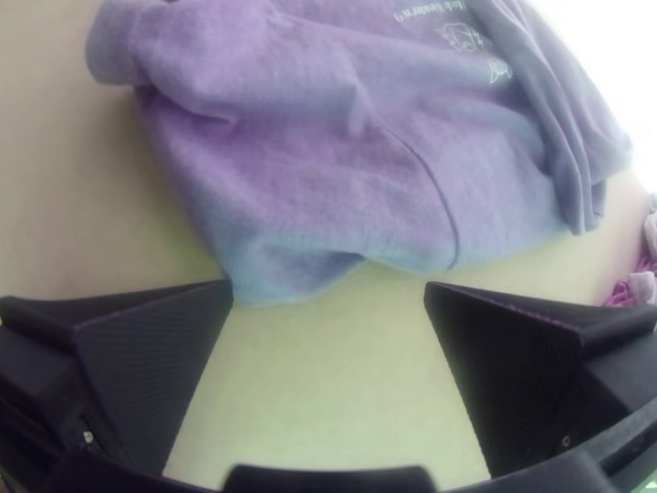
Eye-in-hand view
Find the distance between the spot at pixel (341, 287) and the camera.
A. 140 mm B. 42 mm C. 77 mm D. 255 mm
A.
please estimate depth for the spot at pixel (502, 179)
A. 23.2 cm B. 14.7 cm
B.
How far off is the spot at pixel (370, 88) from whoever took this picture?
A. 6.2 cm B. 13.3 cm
B.
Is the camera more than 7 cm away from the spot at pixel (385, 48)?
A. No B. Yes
B.
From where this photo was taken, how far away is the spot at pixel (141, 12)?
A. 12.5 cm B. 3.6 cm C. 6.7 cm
C.
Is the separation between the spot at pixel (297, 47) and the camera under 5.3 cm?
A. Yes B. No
B.
